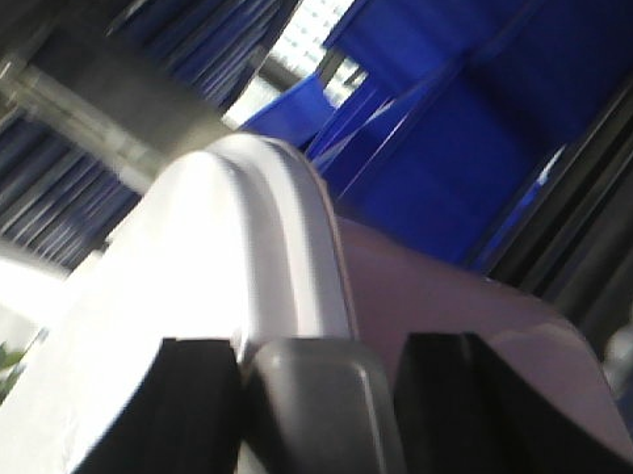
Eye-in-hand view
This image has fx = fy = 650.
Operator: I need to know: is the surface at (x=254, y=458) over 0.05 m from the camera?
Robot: Yes.
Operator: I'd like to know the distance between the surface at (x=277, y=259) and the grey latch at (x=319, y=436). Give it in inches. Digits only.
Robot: 2.2
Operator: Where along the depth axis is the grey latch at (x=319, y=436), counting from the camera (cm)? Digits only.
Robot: 9.9
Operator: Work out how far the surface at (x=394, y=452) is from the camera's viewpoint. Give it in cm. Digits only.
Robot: 9.9
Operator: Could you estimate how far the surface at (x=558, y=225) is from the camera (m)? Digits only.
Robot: 0.734
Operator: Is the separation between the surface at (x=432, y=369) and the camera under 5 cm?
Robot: No.
